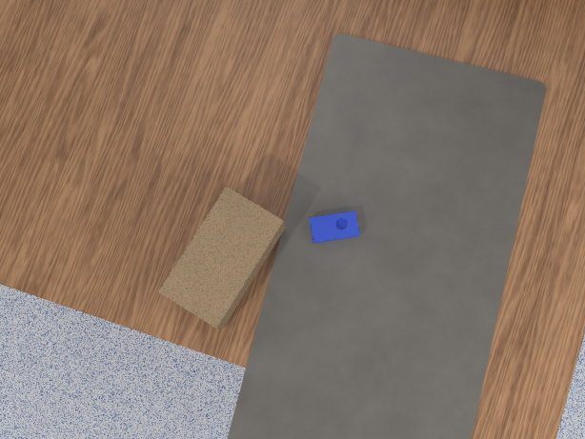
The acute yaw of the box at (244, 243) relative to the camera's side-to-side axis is 58 deg.
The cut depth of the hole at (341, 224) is 0.005 meters.
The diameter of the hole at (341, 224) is 0.016 meters.
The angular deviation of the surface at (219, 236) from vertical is 90 deg.
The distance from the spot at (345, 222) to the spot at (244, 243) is 0.149 meters.
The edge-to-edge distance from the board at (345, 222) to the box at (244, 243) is 0.034 meters.
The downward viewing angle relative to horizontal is 80 deg.
